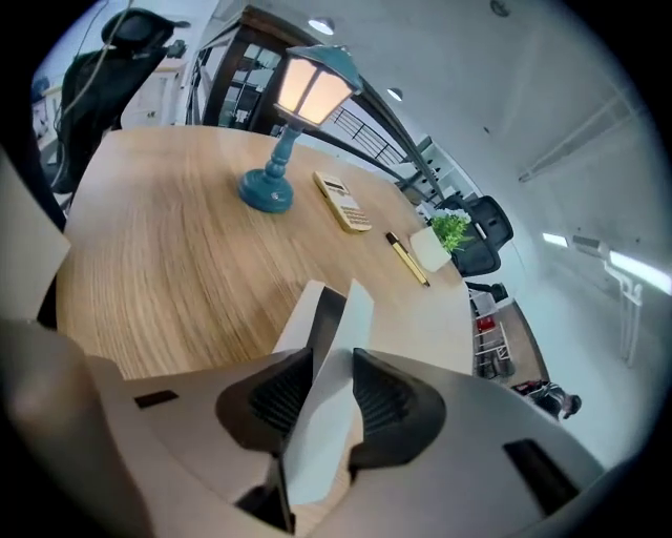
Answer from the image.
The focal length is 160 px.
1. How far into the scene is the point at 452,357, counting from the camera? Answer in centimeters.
about 27.5 centimeters
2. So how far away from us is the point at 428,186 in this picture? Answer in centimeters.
about 549.8 centimeters
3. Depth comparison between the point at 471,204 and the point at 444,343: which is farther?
the point at 471,204
